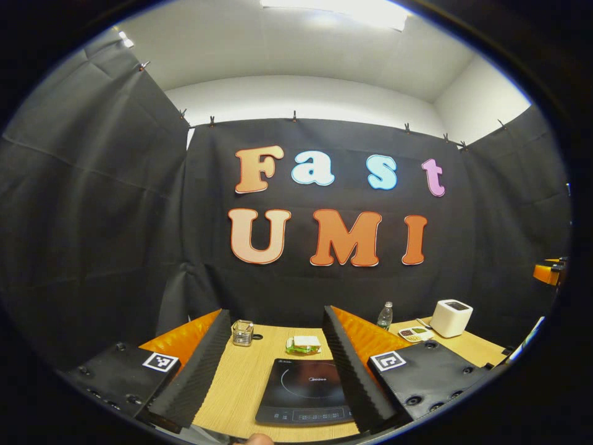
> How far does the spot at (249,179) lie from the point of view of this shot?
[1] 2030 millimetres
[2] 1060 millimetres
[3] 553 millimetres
2
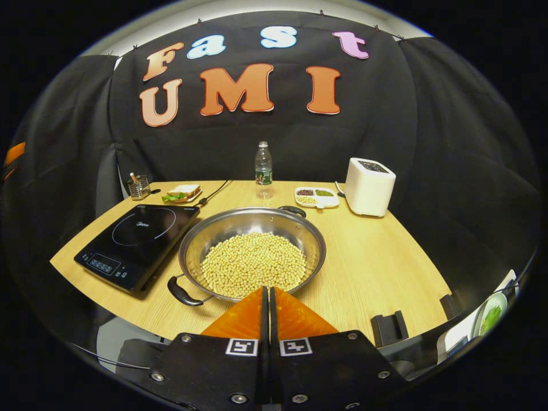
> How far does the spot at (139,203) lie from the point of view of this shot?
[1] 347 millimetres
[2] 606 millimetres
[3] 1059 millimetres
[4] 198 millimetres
2
